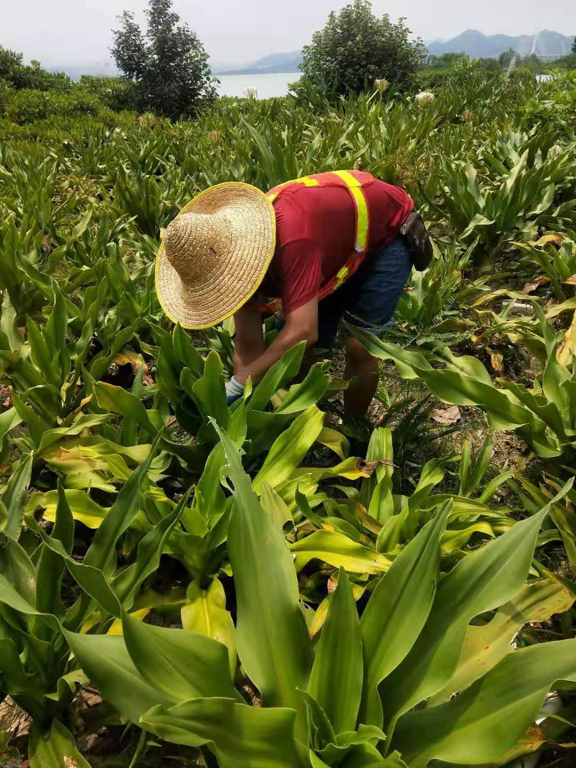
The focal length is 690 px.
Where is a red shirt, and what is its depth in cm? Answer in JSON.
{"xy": [326, 235], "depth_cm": 183.0}
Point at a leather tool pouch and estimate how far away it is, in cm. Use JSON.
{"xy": [417, 241], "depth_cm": 207.4}
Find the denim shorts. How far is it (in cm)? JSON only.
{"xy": [366, 294], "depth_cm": 213.7}
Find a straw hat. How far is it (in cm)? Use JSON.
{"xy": [214, 254], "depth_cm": 172.0}
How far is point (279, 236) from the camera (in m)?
1.770
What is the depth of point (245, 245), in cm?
172.4
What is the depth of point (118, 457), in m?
1.817
